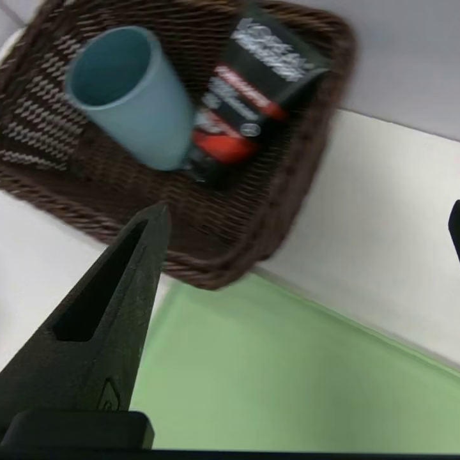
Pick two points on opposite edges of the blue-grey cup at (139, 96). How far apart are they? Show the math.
True span: about 7.1 cm
Edges: (108, 134), (169, 61)
Span in pixels = sqrt((169 - 108)^2 + (134 - 61)^2) = 95 px
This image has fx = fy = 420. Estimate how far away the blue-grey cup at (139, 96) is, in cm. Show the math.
Distance = focal length * true span / span in pixels = 420 * 7.1 / 95 = 31.4 cm
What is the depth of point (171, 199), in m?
0.377
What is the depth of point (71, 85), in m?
0.300
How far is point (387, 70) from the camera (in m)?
0.306
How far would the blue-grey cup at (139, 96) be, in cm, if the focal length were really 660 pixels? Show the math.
Distance = focal length * true span / span in pixels = 660 * 7.1 / 95 = 49.3 cm
